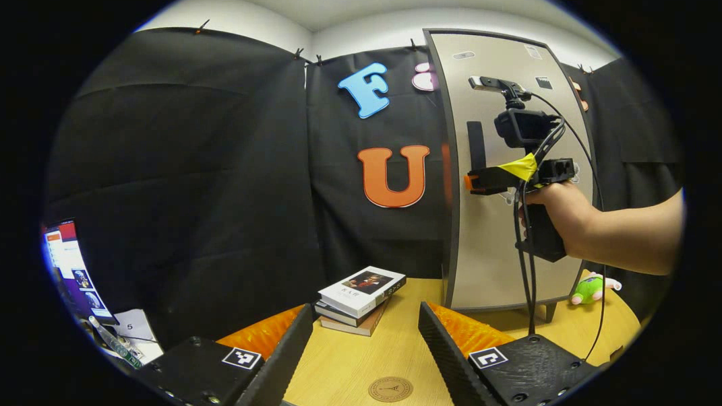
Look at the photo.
- How far back from the lens is point (369, 83) (centimeters)? Roughly is fine. Digits only.
= 90
- How far back from the lens is point (471, 209) (centimeters)? Roughly is fine. Digits only.
= 39
- How far back from the lens is point (278, 165) (centimeters)? Roughly is fine. Digits only.
= 87
- How far back from the lens is point (294, 210) (centimeters)? Roughly is fine. Digits only.
= 93
- How far back from the lens is point (251, 301) (centimeters)? Roughly is fine. Digits only.
= 79
